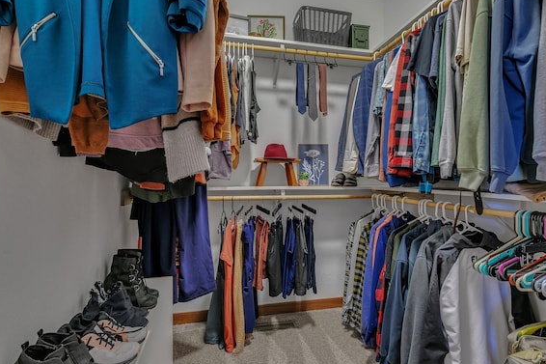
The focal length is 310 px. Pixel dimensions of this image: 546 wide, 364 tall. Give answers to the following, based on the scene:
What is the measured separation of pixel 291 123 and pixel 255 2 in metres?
1.09

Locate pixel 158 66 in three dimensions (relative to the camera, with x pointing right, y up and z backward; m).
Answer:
(-0.25, 0.25, -0.69)

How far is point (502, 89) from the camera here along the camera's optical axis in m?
1.08

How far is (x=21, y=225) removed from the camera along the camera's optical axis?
0.91 meters

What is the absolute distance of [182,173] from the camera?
86cm

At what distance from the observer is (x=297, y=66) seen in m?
2.41

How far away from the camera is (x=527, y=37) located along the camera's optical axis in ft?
3.47

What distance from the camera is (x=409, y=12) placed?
2576 mm

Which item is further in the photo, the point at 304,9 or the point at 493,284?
the point at 304,9

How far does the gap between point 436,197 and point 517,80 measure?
3.88ft

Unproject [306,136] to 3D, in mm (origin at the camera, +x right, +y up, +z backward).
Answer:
(306, 413, -2817)

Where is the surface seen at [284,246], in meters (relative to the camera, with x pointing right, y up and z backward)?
(0.09, -0.50, -2.43)

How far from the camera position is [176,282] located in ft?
6.22

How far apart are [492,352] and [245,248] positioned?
151cm

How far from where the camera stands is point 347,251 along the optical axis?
8.15ft

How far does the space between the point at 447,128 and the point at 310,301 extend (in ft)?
6.50

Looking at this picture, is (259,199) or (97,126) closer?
(97,126)

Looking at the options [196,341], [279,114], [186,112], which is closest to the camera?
[186,112]

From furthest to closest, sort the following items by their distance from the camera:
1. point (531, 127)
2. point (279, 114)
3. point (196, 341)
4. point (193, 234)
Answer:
point (279, 114) > point (196, 341) > point (193, 234) > point (531, 127)

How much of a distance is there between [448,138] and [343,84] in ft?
5.54

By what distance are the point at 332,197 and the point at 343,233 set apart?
1.27ft

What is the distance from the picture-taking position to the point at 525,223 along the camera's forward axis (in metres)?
1.25

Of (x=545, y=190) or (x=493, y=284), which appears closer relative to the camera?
(x=545, y=190)
